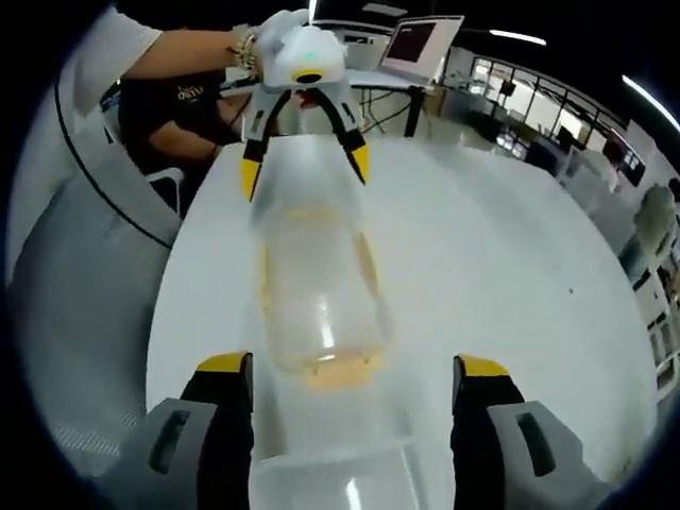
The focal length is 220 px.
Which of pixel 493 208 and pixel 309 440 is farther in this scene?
pixel 493 208

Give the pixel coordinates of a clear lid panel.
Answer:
(329, 468)

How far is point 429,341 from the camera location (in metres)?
0.19

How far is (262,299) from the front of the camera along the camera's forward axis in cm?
20.2

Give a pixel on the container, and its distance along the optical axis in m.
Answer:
(318, 286), 0.217 m

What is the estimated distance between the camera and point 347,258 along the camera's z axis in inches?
9.51

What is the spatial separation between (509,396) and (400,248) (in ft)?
0.69

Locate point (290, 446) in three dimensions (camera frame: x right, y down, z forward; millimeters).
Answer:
(-44, 143, 122)

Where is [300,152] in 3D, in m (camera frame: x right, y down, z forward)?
(-0.095, -0.207, 0.400)

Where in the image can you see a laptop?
(420,44)

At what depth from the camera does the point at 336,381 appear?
161 millimetres

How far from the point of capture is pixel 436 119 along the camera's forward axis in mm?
3621

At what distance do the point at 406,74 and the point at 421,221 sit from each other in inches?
19.07

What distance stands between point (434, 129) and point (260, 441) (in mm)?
4032

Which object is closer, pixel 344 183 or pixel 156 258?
pixel 156 258

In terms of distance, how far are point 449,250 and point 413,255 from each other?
5.5cm

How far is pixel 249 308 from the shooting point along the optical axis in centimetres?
19.4

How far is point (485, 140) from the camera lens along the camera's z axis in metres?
3.34

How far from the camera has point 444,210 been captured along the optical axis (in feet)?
1.04

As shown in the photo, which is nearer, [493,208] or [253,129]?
[253,129]
